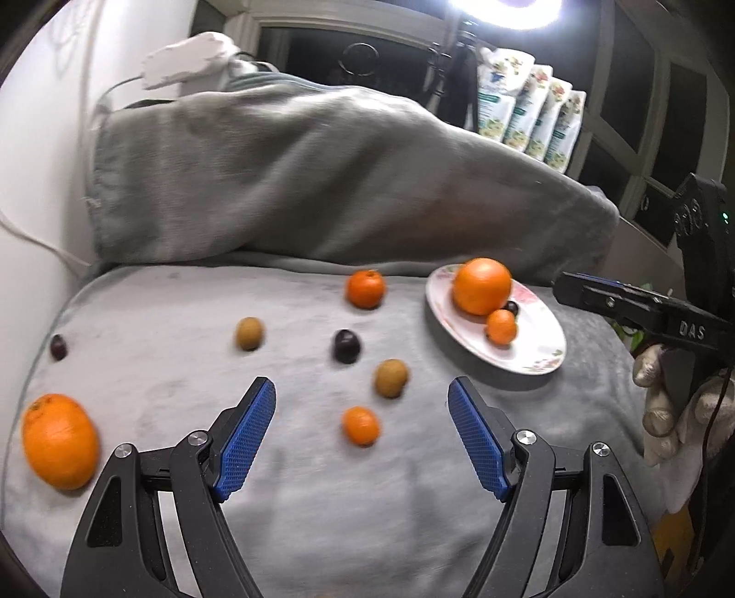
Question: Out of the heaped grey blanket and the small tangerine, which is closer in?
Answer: The small tangerine is in front.

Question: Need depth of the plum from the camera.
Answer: The depth is 0.23 meters.

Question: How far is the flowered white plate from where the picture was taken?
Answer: It's about 0.26 meters away.

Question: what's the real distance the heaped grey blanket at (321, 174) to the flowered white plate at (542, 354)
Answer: My estimate is 0.30 meters.

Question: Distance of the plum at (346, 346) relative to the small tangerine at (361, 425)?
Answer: Roughly 0.07 meters.

